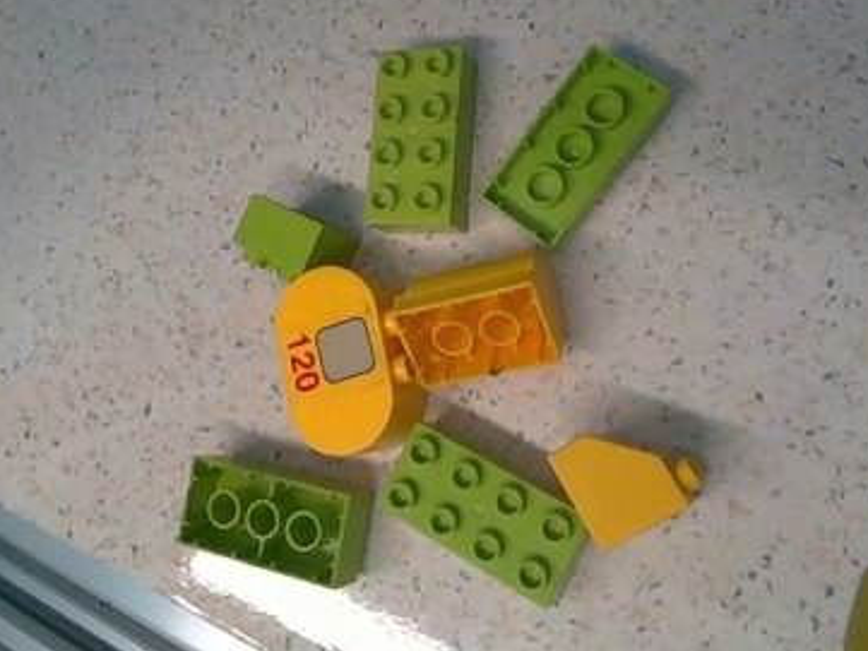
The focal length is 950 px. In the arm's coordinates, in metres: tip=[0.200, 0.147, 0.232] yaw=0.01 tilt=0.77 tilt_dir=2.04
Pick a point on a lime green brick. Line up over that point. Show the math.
Lime green brick: at (424, 87)
Spot straight below the gripper: (647, 511)
Gap right in the image ~ -0.067 m
Gap up in the image ~ 0.143 m
Image right, in the arm's axes = (cos(yaw), sin(yaw)) = (cos(0.01), sin(0.01)) = (1.000, 0.010)
Image up, in the arm's axes = (-sin(yaw), cos(yaw)) = (-0.010, 1.000)
Move = gap right * image right + gap up * image up = -0.067 * (1.000, 0.010) + 0.143 * (-0.010, 1.000) = (-0.068, 0.142) m
Goal = tip + move = (0.200, 0.147) + (-0.068, 0.142) = (0.132, 0.289) m
Length of the move = sqrt((-0.068)**2 + 0.142**2) = 0.157 m
Lined up before the move (within 0.02 m)? 0.157 >= 0.02, so no
